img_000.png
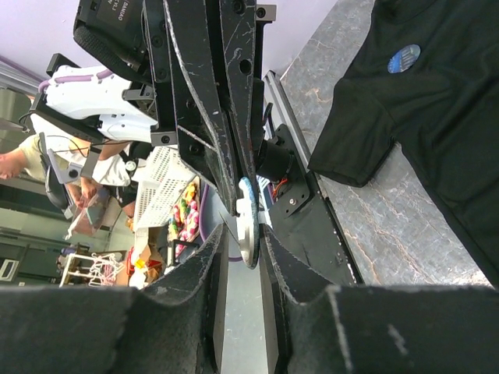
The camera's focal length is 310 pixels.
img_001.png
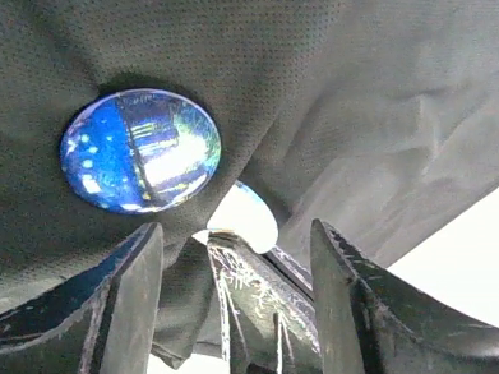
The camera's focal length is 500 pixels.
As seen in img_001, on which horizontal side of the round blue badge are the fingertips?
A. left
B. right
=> B
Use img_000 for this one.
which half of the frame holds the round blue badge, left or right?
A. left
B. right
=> B
